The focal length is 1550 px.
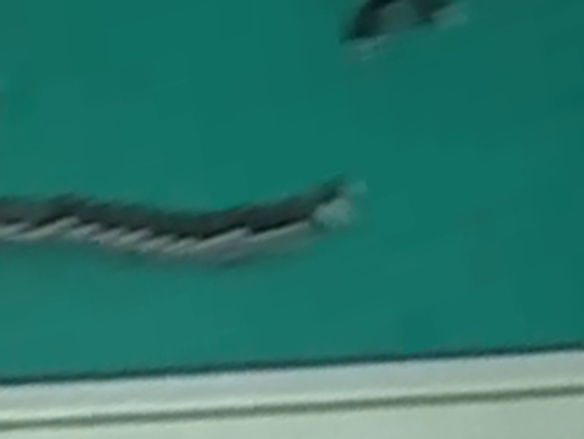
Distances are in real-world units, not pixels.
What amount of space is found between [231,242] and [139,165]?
1.22 inches

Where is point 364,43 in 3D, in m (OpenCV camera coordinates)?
(0.016, -0.038, 0.331)

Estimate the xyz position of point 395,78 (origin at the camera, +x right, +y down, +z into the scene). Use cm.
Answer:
(2.2, -3.0, 33.3)

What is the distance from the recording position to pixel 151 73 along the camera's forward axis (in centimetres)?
32.7

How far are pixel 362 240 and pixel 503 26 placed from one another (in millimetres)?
59

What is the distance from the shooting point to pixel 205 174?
323mm

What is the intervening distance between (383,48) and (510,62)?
29mm

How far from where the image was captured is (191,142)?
0.324m

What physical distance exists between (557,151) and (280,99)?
0.207ft

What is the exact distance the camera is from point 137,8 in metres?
0.329

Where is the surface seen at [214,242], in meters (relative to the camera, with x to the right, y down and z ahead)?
(-0.015, 0.005, 0.307)

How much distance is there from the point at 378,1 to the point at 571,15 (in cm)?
4.3

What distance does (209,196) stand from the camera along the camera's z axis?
1.056 feet

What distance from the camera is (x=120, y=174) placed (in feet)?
1.066

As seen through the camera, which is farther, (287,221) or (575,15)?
(575,15)

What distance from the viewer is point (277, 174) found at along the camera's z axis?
32.2 cm

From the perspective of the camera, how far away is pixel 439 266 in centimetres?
32.8

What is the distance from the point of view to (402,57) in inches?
13.14
